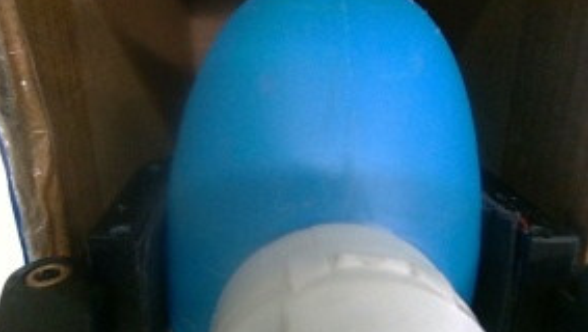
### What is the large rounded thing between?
It is between black gripper parts on its left and right.

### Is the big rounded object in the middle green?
No, it's blue.

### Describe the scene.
A smooth, rounded blue object with a white cap-like part fills the middle of the view. Black gripper parts sit on both sides of it. Brown surfaces surround it, with a bright patch at the left edge.

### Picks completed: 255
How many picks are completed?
255 picks

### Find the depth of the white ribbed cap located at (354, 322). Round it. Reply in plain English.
I'd estimate 0.05 metres.

